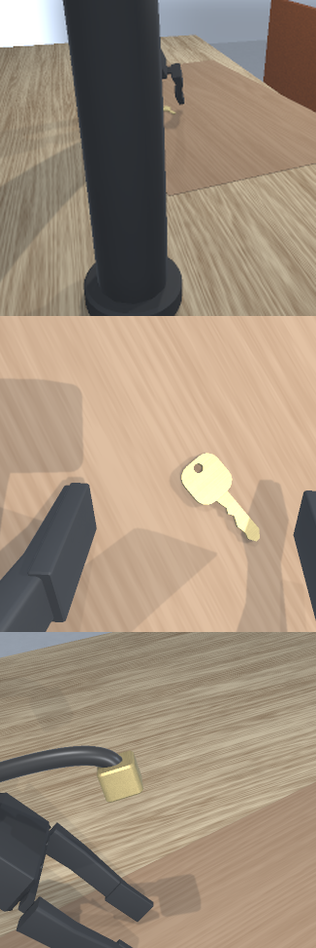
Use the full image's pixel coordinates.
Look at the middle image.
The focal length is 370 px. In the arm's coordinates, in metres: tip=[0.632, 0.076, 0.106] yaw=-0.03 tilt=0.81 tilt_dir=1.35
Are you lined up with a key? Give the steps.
Key: at (216, 490)
Spot straight below the gripper: (187, 511)
Gap right in the picture ≈ 0.012 m
Gap up in the picture ≈ 0.008 m
Picture right, in the arm's axes = (cos(yaw), sin(yaw)) = (cos(-0.03), sin(-0.03)) = (1.000, -0.030)
Picture up, in the arm's axes = (-sin(yaw), cos(yaw)) = (0.030, 1.000)
Move = gap right × picture right + gap up × picture up = 0.012 × (1.000, -0.030) + 0.008 × (0.030, 1.000) = (0.012, 0.008) m
Goal = tip + move = (0.632, 0.076) + (0.012, 0.008) = (0.644, 0.084) m
Length of the move = √(0.012² + 0.008²) = 0.014 m
Lined up (within 0.02 m)? 0.014 < 0.02, so yes
